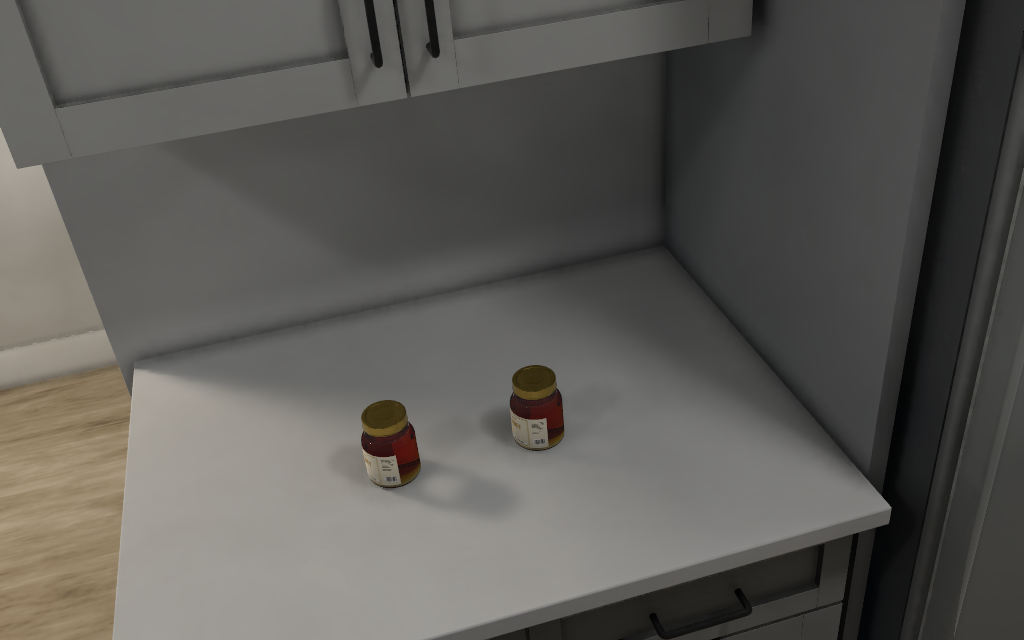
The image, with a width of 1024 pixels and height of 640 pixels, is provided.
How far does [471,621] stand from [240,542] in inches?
12.81

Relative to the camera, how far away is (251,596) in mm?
1141

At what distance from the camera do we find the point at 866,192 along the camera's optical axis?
108.1 centimetres

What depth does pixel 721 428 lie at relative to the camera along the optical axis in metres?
1.315

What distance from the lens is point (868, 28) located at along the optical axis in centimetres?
101.1

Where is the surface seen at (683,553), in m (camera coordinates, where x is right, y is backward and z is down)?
(0.200, -1.139, 0.272)

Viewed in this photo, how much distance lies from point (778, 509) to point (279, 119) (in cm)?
74.6

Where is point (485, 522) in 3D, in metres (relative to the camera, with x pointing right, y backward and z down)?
(-0.033, -1.208, 0.250)

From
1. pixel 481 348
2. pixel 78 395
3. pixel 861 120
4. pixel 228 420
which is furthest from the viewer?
pixel 78 395

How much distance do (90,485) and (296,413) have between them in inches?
62.52

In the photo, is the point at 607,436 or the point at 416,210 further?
the point at 416,210

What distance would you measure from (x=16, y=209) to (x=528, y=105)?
2.001 metres

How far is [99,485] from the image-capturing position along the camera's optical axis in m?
2.715

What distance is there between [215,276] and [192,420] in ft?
0.782

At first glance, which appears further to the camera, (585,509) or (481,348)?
(481,348)

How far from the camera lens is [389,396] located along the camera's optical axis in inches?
56.53

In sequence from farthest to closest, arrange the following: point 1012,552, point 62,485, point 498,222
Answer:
point 62,485
point 498,222
point 1012,552

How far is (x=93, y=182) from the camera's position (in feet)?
4.608

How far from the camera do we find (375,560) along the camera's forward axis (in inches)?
46.10

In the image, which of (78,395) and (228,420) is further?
(78,395)

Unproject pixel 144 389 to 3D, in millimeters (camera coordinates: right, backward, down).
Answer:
(-564, -1503, 107)

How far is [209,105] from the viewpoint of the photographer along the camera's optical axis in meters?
1.076

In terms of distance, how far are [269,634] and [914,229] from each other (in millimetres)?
827
